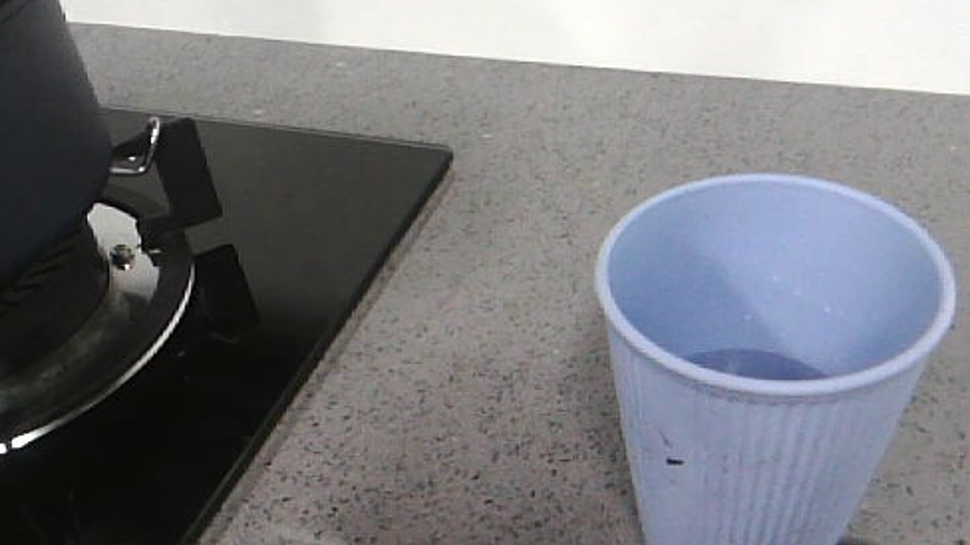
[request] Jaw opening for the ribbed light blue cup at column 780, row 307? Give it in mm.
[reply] 77 millimetres
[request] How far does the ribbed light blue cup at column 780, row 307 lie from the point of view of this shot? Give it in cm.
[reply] 28.2 centimetres
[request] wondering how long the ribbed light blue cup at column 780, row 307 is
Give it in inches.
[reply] 4.5 inches
